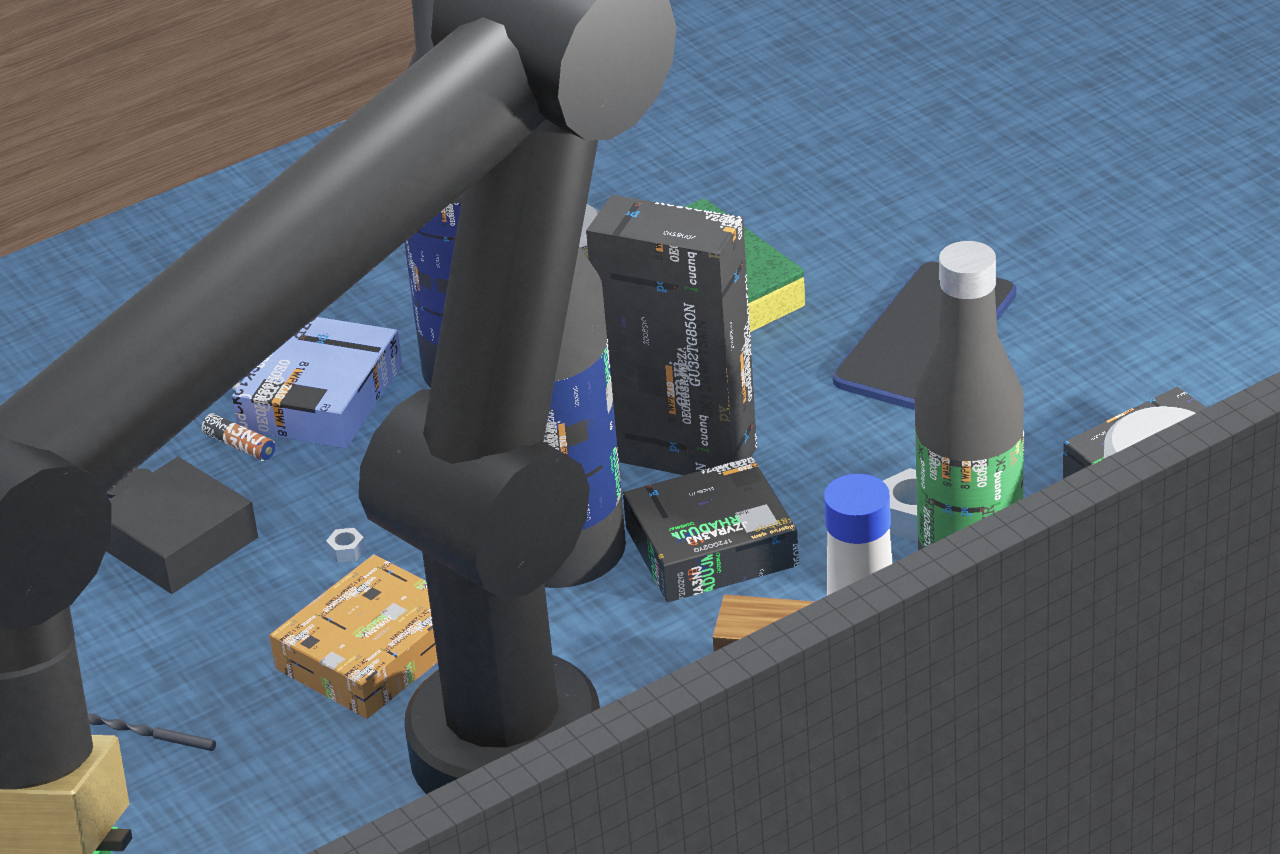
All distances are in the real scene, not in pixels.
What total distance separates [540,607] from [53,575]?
1.048ft

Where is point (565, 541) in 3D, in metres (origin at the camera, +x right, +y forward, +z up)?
(-0.039, 1.748, -0.059)

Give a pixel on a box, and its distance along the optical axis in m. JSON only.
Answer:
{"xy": [320, 382], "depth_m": 2.099}

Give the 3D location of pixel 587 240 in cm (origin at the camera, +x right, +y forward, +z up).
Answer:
(-3.1, 196.2, 10.8)

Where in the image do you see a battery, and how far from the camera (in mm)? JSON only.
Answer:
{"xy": [238, 437], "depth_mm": 2086}

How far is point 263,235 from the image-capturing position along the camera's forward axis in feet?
5.18

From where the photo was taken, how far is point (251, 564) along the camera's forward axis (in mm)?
2008

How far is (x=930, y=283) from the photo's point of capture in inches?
85.50

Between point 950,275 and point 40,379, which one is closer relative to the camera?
point 40,379

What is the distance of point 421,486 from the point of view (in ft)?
5.63

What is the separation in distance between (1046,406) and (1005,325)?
0.09 m

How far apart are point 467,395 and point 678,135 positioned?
685 millimetres

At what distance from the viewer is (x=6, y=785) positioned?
158.0 cm

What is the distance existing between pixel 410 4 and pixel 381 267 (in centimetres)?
203.9

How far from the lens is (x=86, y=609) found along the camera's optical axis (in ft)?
6.51

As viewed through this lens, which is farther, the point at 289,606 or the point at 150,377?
the point at 289,606

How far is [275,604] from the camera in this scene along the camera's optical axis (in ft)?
6.49

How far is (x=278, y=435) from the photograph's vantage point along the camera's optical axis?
6.899 feet

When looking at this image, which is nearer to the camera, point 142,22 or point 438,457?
point 438,457
